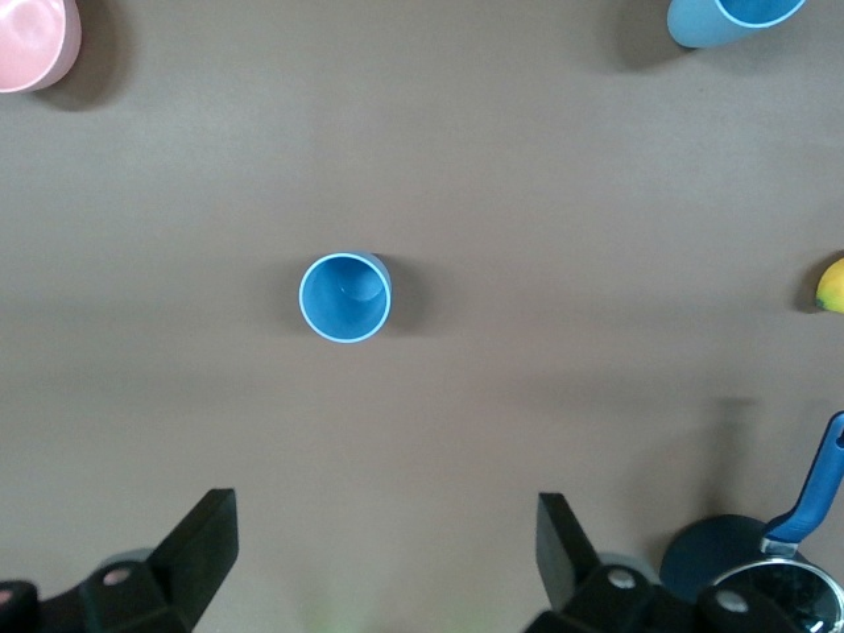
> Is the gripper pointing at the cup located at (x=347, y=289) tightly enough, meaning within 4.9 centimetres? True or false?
False.
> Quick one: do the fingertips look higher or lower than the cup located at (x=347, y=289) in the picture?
Lower.
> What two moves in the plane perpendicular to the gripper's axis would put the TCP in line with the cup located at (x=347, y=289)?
6.8 centimetres to the left, 4.6 centimetres up.
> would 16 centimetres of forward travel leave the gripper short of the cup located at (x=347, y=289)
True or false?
True.
